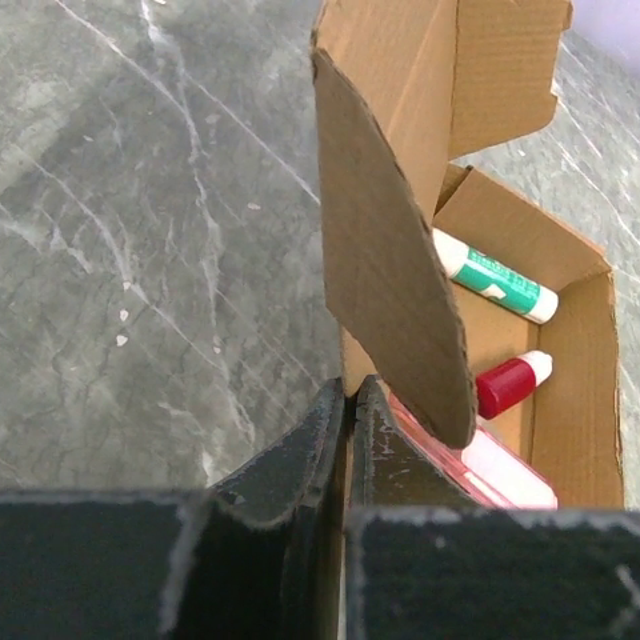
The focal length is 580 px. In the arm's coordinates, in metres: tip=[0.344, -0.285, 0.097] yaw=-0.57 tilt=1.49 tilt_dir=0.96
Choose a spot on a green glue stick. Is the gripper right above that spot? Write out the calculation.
Green glue stick: at (472, 267)
Where the gripper would land: (263, 484)
Offset right in the image ≈ 0.090 m
Offset up in the image ≈ 0.122 m
Image right, in the arm's axes = (cos(yaw), sin(yaw)) = (cos(-0.57), sin(-0.57)) = (0.842, -0.540)
Image up, in the arm's axes = (-sin(yaw), cos(yaw)) = (0.540, 0.842)
Move = offset right · image right + offset up · image up = 0.090 · (0.842, -0.540) + 0.122 · (0.540, 0.842) = (0.142, 0.054) m
New position = tip + move = (0.344, -0.285) + (0.142, 0.054) = (0.486, -0.231) m
Length of the move = √(0.142² + 0.054²) = 0.152 m
Lined up (within 0.02 m)? 0.152 ≥ 0.02, so no
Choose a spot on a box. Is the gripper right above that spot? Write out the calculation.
Box: at (432, 67)
Where the gripper would land: (263, 484)
Offset right in the image ≈ 0.012 m
Offset up in the image ≈ 0.111 m
Image right, in the arm's axes = (cos(yaw), sin(yaw)) = (cos(-0.57), sin(-0.57)) = (0.842, -0.540)
Image up, in the arm's axes = (-sin(yaw), cos(yaw)) = (0.540, 0.842)
Move = offset right · image right + offset up · image up = 0.012 · (0.842, -0.540) + 0.111 · (0.540, 0.842) = (0.070, 0.087) m
New position = tip + move = (0.344, -0.285) + (0.070, 0.087) = (0.414, -0.198) m
Length of the move = √(0.070² + 0.087²) = 0.112 m
Lined up (within 0.02 m)? 0.112 ≥ 0.02, so no
